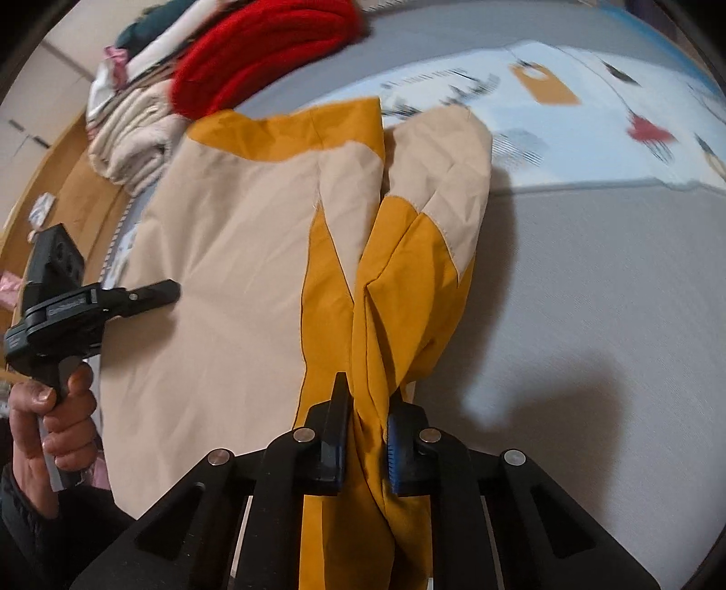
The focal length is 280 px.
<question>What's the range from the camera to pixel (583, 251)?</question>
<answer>~15.0 cm</answer>
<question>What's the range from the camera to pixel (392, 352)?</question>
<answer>~10.6 cm</answer>
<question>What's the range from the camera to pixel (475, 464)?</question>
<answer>~6.8 cm</answer>
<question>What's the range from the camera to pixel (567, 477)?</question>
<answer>~11.3 cm</answer>
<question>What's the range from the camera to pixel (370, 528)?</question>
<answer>~7.5 cm</answer>
